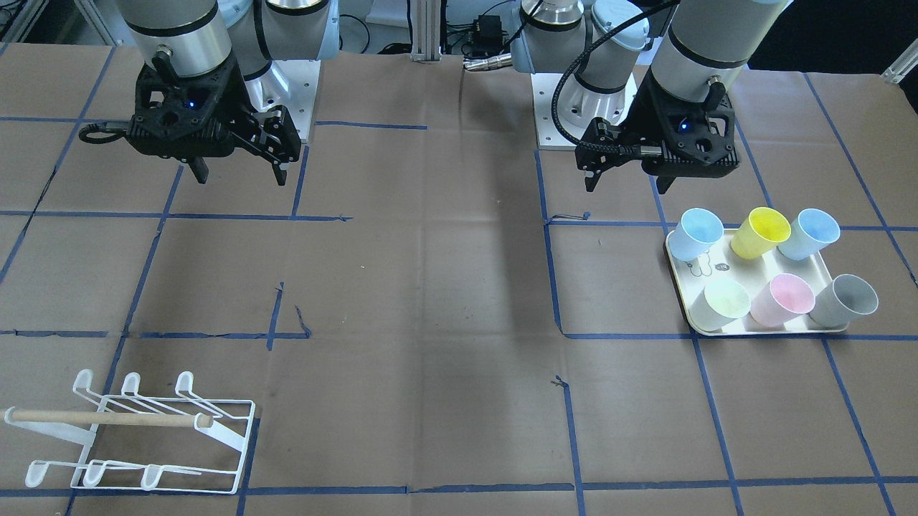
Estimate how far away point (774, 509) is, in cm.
74.6
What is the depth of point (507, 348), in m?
0.850
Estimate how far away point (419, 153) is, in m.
1.056
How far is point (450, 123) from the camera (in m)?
1.099
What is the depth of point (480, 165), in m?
1.044
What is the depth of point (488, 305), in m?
0.889
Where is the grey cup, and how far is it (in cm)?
(849, 297), 87.9 cm
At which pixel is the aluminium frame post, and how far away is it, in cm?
(426, 13), 108.7 cm
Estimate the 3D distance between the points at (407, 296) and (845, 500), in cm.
75.5
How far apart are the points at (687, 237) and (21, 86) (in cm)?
142.8
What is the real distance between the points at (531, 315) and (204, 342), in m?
0.556
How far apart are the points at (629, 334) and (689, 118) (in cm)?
49.3
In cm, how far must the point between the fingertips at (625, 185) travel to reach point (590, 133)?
10.8
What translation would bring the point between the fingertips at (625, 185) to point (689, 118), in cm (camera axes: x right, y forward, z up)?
0.6, -16.4, 3.7
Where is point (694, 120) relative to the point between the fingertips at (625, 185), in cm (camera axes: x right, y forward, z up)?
0.9, -16.8, 3.4
